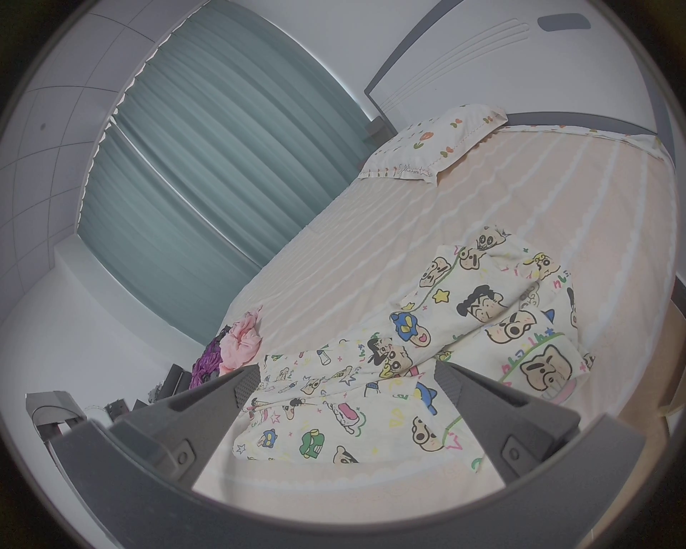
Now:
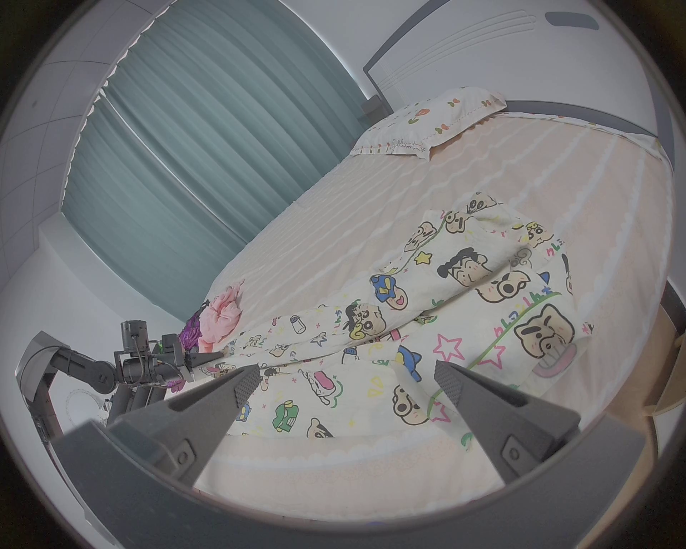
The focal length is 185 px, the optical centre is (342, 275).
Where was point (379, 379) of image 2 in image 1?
[400, 410]
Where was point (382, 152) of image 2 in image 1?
[389, 176]
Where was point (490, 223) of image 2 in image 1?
[501, 259]
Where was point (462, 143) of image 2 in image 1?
[468, 165]
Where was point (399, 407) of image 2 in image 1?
[417, 436]
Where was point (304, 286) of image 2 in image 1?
[323, 317]
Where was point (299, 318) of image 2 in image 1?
[324, 351]
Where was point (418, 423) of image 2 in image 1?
[434, 450]
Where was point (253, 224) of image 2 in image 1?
[267, 248]
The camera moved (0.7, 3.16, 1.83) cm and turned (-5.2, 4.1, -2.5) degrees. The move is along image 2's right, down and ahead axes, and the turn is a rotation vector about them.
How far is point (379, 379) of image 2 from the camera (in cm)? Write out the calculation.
In image 1: (400, 410)
Lens distortion: too large to triangulate
Estimated depth ≈ 17.8 cm
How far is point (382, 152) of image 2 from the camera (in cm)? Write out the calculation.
In image 1: (389, 176)
Lens distortion: too large to triangulate
Estimated depth ≈ 67.0 cm
